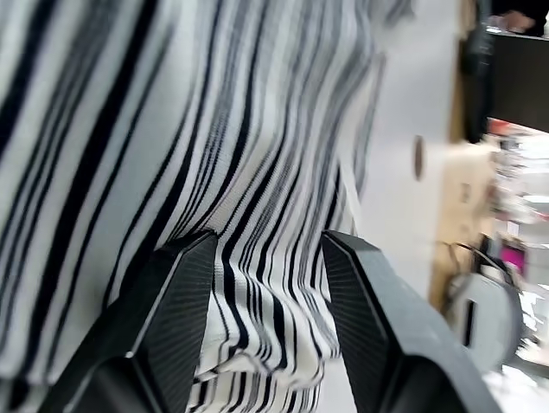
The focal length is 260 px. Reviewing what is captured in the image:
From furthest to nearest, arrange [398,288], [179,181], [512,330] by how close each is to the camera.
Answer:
[512,330]
[179,181]
[398,288]

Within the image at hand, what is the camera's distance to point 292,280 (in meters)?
0.131

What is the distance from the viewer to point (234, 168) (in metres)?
0.099

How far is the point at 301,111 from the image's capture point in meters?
0.122

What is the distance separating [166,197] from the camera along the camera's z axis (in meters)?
0.081

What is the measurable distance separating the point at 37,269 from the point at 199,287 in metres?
0.039

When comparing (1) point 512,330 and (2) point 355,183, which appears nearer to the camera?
(2) point 355,183

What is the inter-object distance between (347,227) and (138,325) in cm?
14.2

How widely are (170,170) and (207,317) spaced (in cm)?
5.3

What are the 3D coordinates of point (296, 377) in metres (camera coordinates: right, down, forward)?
(0.011, 0.084, 0.126)

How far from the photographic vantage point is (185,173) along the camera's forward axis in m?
0.084

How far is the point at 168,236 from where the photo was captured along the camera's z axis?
83 mm

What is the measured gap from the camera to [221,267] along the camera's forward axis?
103 millimetres

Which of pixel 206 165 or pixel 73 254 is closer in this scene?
pixel 73 254

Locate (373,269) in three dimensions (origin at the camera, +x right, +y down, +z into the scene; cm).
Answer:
(2.5, 1.6, 6.6)

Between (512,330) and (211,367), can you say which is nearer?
(211,367)

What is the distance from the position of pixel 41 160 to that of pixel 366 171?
18.3 centimetres

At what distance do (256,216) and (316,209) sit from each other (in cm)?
4.3

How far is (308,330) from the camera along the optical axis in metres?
0.132

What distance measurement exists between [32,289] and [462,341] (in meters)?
0.535

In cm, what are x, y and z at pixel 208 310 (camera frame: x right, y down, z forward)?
(-2.4, 3.8, 9.3)

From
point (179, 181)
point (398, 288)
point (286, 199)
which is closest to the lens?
point (398, 288)

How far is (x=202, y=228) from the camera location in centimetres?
9.3
